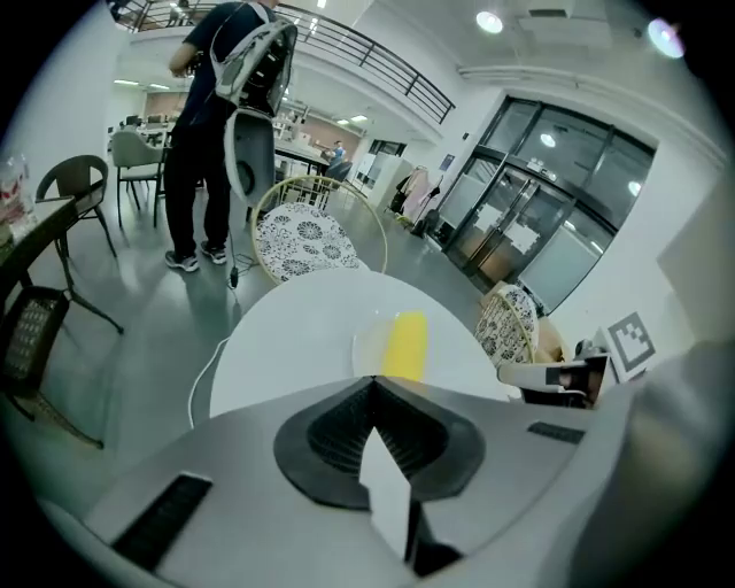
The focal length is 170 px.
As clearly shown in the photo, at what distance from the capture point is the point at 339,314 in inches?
10.47

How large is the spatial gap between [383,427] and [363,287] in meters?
0.265

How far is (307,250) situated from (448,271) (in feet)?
10.550

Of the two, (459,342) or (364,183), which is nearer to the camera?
(459,342)

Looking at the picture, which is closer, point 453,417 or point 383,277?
point 453,417

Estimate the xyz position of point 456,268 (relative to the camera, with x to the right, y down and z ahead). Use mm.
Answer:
(1950, -559, 3659)

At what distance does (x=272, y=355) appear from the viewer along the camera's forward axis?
0.566ft

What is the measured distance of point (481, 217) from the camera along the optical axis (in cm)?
324.3

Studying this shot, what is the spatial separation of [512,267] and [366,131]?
590.8cm

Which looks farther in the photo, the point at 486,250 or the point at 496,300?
the point at 486,250

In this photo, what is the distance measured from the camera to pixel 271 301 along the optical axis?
0.218 meters

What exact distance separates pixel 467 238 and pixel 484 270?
2.684 ft

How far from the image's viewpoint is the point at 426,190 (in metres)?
3.811

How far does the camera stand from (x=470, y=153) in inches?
125.82

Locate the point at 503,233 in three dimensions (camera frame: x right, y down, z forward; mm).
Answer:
(2700, -1200, 2908)

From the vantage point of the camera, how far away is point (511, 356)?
1.716 feet

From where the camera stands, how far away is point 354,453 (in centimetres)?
8.3

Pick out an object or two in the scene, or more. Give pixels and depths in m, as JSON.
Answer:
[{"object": "corn", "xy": [402, 343], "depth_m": 0.233}]
